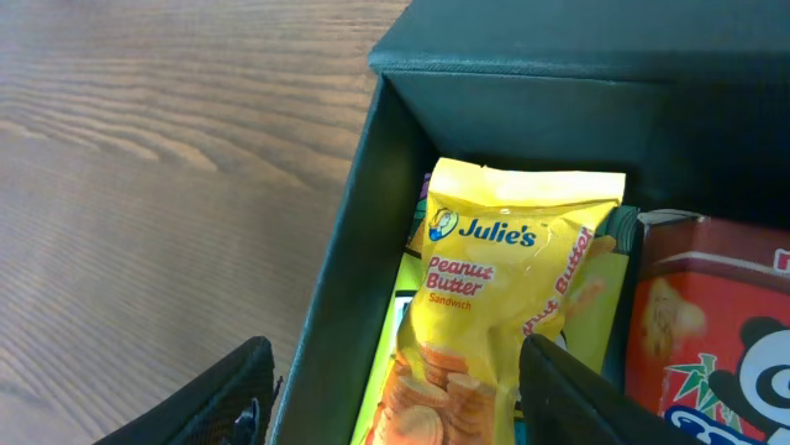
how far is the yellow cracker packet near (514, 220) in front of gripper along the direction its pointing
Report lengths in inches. 1.6 in
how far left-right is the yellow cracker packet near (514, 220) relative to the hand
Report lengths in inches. right 1.5 in
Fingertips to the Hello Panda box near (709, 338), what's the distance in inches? 3.2 in
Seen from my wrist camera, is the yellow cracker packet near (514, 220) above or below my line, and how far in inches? up 0.8 in
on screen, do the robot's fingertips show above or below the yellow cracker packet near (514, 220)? below
